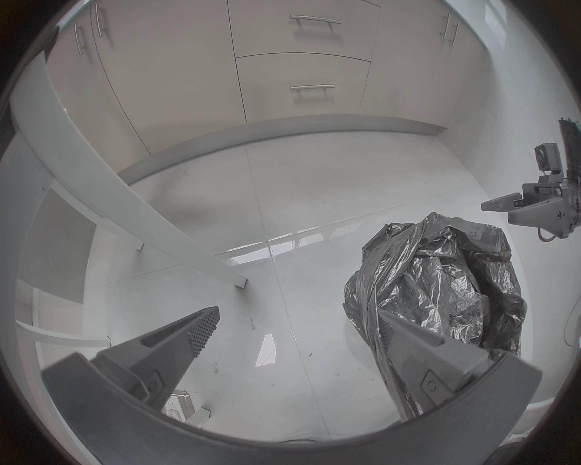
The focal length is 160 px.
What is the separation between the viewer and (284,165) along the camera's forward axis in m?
0.532

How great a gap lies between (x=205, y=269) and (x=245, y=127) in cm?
57.0

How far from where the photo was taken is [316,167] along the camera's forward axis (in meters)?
0.525

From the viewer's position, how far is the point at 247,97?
395mm

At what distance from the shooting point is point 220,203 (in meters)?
0.457

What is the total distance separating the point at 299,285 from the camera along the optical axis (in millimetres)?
350

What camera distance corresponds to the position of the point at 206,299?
1.079 feet

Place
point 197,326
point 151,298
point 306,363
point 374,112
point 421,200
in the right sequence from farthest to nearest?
point 374,112 → point 421,200 → point 151,298 → point 306,363 → point 197,326

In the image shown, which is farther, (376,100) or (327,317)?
(376,100)

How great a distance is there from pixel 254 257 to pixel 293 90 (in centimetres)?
54.6

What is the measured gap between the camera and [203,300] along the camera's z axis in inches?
12.90

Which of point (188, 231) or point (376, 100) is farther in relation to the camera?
point (376, 100)

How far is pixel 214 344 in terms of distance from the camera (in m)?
0.282

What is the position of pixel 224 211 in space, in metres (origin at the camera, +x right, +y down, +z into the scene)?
(-0.197, -0.065, 0.443)

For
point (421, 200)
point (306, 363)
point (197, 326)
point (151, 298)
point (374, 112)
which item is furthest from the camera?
point (374, 112)

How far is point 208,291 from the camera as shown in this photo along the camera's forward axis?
33.6 centimetres

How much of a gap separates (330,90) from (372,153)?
0.305 m

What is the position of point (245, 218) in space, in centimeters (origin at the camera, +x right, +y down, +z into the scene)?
(-12.5, -4.1, 43.1)

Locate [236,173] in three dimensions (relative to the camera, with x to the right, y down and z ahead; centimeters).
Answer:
(-19.1, -21.3, 51.7)

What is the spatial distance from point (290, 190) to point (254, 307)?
13.52 inches

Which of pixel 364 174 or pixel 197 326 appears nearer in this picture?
pixel 197 326

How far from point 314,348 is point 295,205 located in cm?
36.6

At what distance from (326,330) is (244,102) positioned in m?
0.684
